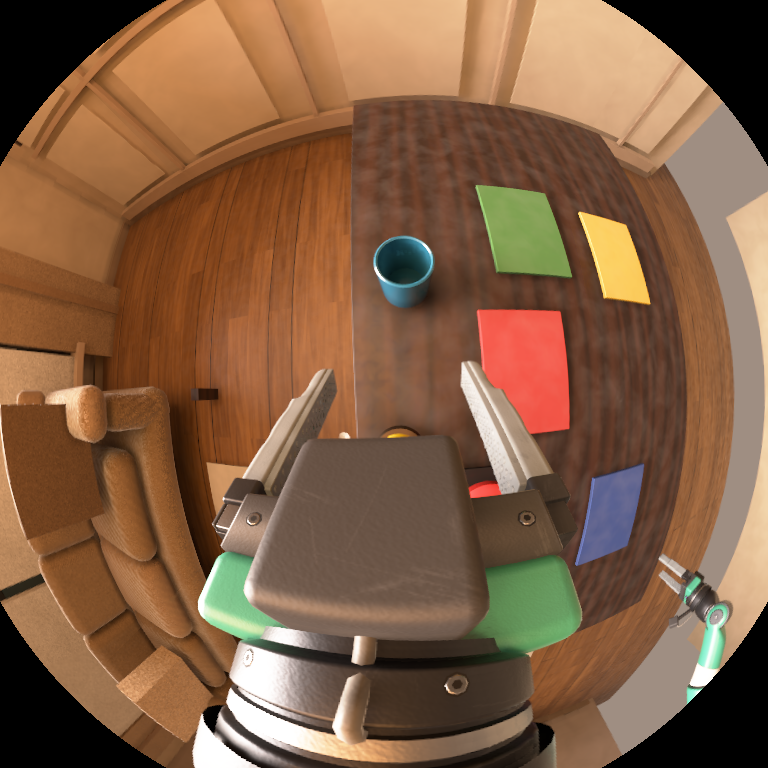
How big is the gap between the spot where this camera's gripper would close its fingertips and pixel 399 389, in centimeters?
19.6

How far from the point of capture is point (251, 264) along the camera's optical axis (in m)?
1.24

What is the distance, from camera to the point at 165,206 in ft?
4.50

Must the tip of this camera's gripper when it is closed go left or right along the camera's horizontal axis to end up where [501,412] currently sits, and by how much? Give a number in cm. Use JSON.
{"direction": "right", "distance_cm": 4.2}

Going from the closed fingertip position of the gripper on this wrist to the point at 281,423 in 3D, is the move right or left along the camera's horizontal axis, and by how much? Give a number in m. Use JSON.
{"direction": "left", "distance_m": 0.056}

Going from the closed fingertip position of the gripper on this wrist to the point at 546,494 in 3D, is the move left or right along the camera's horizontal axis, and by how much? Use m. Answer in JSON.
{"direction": "right", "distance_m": 0.039}

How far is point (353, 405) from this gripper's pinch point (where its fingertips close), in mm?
1006

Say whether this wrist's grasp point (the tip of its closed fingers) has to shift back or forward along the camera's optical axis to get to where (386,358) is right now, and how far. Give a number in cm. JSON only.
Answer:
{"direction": "forward", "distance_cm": 19.8}

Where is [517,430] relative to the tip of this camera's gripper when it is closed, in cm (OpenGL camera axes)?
(4.4, -2.3, 7.3)

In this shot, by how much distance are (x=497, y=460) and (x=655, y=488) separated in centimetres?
58.0

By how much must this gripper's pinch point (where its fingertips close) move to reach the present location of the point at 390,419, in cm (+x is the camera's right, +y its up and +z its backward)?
(0.0, -5.3, -19.5)

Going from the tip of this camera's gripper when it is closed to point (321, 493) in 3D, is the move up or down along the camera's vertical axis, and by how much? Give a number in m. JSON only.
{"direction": "down", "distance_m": 0.022}

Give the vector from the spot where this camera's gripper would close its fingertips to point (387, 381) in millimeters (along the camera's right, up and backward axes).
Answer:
(-4, -1, -197)

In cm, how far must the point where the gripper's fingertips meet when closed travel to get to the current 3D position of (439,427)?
21.0

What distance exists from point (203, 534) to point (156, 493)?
599 mm

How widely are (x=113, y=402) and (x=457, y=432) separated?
1216mm

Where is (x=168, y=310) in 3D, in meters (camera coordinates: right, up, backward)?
(-1.414, 0.482, -1.298)

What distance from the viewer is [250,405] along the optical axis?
1210 mm

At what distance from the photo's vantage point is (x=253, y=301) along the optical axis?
1.23 metres

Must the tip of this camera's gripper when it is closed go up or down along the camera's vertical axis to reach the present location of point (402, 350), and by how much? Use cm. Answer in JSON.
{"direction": "up", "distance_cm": 4.2}
